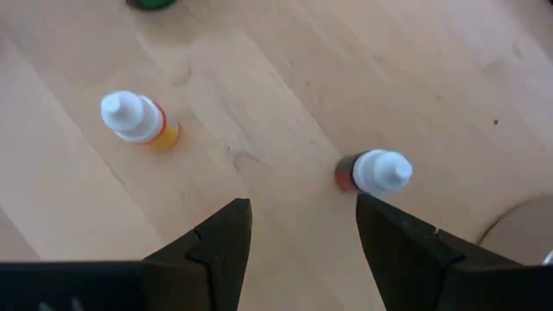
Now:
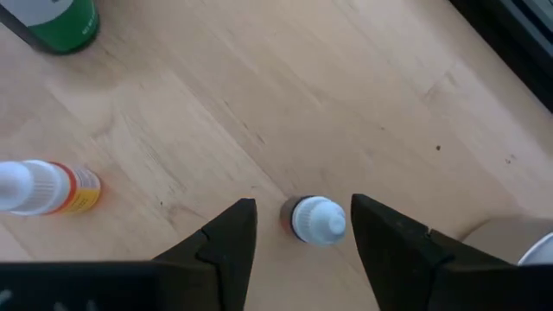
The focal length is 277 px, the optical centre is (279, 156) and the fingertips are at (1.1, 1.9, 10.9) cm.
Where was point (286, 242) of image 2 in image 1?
[340, 195]
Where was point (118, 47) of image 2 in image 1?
[198, 7]
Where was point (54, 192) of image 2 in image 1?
[153, 124]
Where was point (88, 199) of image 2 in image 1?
[169, 138]
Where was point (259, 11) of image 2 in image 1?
out of view
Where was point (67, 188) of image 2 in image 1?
[161, 125]
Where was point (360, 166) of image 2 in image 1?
[413, 131]
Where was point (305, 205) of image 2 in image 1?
[368, 157]
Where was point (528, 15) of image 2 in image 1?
out of view
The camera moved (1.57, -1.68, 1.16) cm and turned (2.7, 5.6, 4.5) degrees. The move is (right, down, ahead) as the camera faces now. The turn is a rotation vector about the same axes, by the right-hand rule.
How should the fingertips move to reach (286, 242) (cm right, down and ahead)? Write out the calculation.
In image 1: (340, 195)
Lens distortion: small
With the camera's turn undone = (340, 195) rotated by (-2.7, -5.6, -4.5) degrees = (316, 204)
Parallax in y = 204 - 242 = -38 px
Pixels from centre = 204 - 156 = 48 px
Depth = (focal length · move down - pixels from centre · move ahead) / parallax = (277 · (-1.68) - 48 · 1.16) / (-38) = (-465.36 - 55.68) / (-38) = -521.04 / (-38) = 13.7 cm
Right of the camera = (x - centre x) · depth / focal length = (286 - 279) · 13.7 / 277 = 0.3 cm
Down from the camera = (y - centre y) · depth / focal length = (242 - 156) · 13.7 / 277 = 4.3 cm
From the fingertips = (right, down, depth) - fingertips = (0.3, 4.3, 13.7) - (1.1, 1.9, 10.9) = (-0.8, 2.4, 2.8) cm
Between the fingers? no
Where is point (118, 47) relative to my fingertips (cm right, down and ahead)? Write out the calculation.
In image 1: (198, 7)
Lens distortion: small
With the camera's turn undone = (198, 7) rotated by (-2.7, -5.6, -4.5) degrees = (159, 26)
Parallax in x = 159 - 118 = 41 px
Pixels from centre = 159 - 279 = -120 px
Depth = (focal length · move right - pixels from centre · move ahead) / parallax = (277 · 1.57 - (-120) · 1.16) / 41 = (434.89 - (-139.2)) / 41 = 574.09 / 41 = 14.0 cm
Right of the camera = (x - centre x) · depth / focal length = (118 - 279) · 14.0 / 277 = -8.1 cm
Down from the camera = (y - centre y) · depth / focal length = (47 - 156) · 14.0 / 277 = -5.5 cm
From the fingertips = (right, down, depth) - fingertips = (-8.1, -5.5, 14.0) - (1.1, 1.9, 10.9) = (-9.2, -7.4, 3.1) cm
Between the fingers? no
